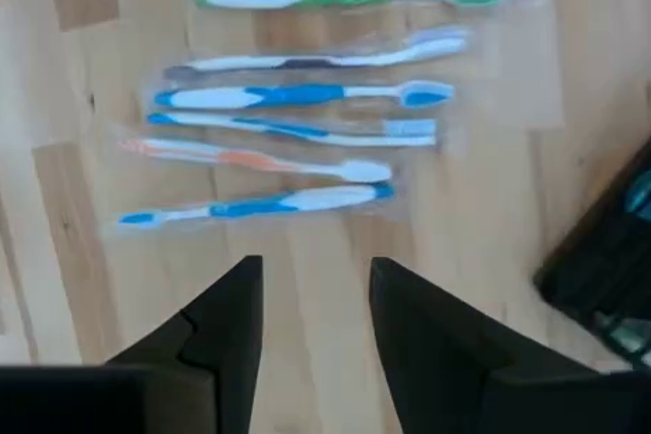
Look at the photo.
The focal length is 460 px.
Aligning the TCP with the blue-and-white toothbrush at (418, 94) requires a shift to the right.
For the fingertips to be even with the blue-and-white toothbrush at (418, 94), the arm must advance 18.4cm.
